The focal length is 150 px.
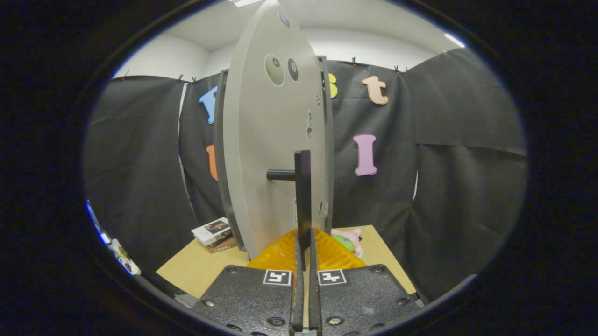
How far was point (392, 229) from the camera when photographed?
3.308ft

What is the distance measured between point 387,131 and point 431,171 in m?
0.47

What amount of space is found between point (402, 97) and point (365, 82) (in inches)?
13.00

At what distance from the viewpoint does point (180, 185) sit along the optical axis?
82.3 cm

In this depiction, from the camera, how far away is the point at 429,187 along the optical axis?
78.5 centimetres

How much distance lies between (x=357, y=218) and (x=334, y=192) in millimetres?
306

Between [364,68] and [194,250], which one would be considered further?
[364,68]

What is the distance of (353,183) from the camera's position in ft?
3.26

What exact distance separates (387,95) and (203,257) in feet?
5.51

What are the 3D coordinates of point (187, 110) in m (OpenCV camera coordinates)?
(-0.912, -0.539, 0.817)

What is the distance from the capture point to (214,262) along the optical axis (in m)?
0.51

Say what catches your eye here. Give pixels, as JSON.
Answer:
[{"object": "wooden table", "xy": [195, 268]}, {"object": "smooth grey cabinet door", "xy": [270, 140]}]

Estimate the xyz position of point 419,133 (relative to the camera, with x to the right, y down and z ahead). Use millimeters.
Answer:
(852, -310, 825)

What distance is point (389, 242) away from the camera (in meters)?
1.03

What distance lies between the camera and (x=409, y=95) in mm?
816

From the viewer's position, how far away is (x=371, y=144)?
934 millimetres

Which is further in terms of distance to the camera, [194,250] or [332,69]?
[332,69]
